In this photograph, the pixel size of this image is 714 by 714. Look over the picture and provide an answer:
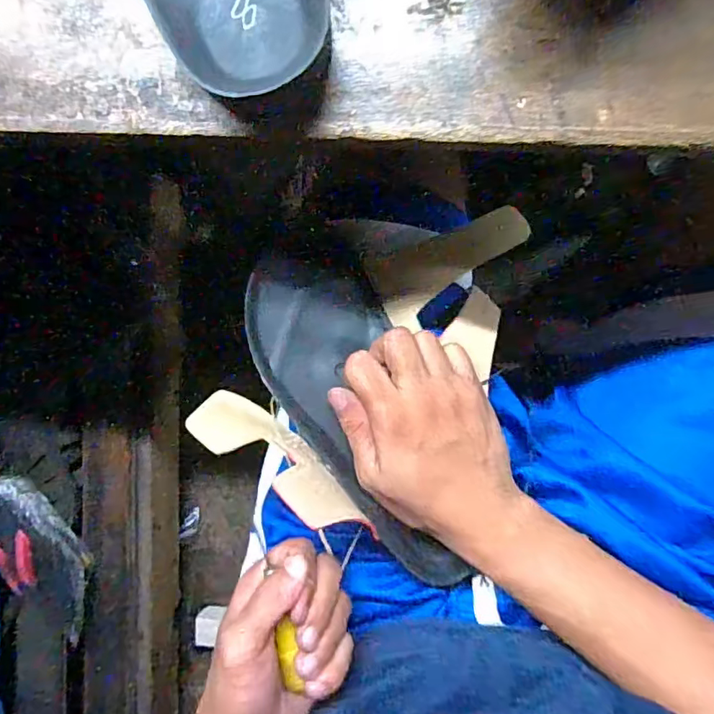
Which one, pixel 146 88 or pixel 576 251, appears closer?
pixel 146 88

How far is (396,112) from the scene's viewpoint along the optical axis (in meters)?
0.234

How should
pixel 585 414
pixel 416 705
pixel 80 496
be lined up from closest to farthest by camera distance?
pixel 416 705, pixel 585 414, pixel 80 496

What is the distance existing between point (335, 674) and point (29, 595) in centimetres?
69.2

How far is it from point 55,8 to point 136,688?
947 millimetres

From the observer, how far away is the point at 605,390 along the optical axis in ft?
1.412

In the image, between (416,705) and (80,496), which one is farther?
(80,496)

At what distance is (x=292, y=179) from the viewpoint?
36.6 cm

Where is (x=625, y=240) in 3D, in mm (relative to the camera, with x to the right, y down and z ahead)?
(201, -92, 411)

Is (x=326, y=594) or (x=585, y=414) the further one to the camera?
(x=585, y=414)

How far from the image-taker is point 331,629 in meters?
0.338

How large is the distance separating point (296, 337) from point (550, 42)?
0.746ft

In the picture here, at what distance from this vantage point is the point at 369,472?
0.343 meters

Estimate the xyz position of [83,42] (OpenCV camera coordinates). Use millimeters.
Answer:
(-138, -160, 231)

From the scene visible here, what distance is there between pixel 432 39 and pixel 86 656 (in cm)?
96.1

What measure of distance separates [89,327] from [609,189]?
29.45 inches

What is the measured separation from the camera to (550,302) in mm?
444

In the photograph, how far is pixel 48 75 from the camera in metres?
0.236

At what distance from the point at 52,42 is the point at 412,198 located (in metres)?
0.259

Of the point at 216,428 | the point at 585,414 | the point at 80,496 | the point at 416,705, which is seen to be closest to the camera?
the point at 216,428

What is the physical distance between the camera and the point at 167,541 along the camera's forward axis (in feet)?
2.913

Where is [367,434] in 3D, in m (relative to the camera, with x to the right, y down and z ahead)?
(0.004, 0.048, 0.343)

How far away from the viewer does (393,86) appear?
0.763ft
